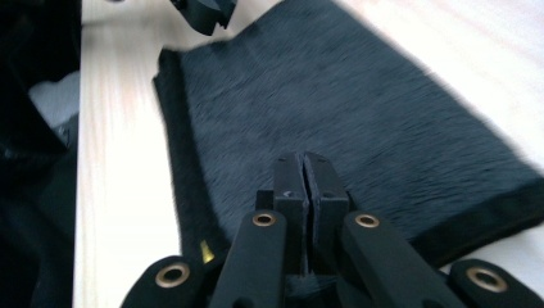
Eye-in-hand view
The real-world distance between the spot at [366, 175] and the spot at [426, 59] is approximately eleven centimetres.
The real-world distance between the spot at [377, 99] and the spot at [207, 40] is approximately sixteen centimetres.
The real-world distance between the spot at [329, 203] and the spot at [32, 109] is approximately forty-seven centimetres.
Relative to the camera, the spot at [426, 59] sits at a depth of eighteen centimetres.
The spot at [207, 40] sits twenty-four centimetres from the camera.
The range from the camera to the spot at [366, 175] is twelve centimetres.
The camera's distance to the spot at [32, 109] is greater than its distance to the spot at [104, 162] by twenty centimetres.
